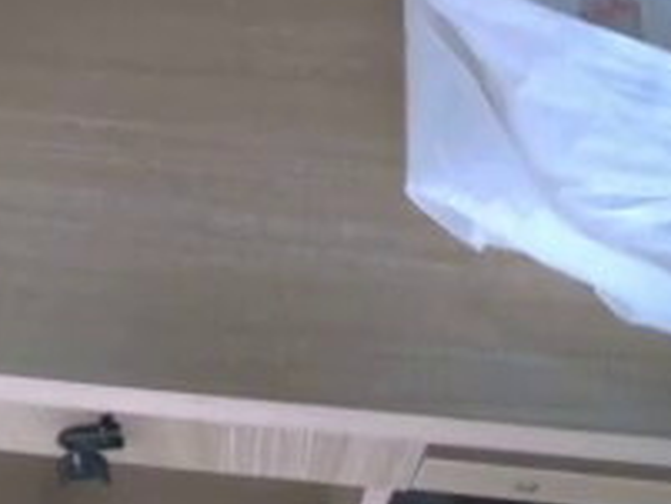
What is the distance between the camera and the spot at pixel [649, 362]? 0.469 m
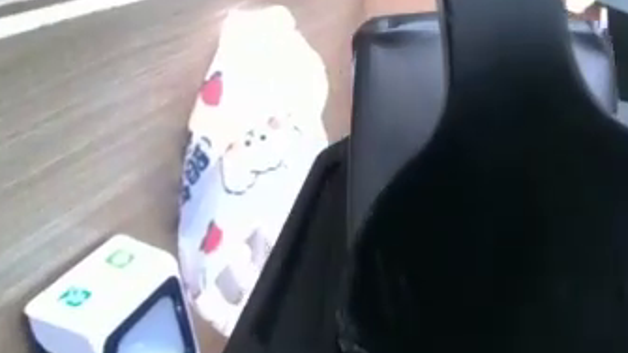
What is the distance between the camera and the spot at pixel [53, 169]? 0.409 m
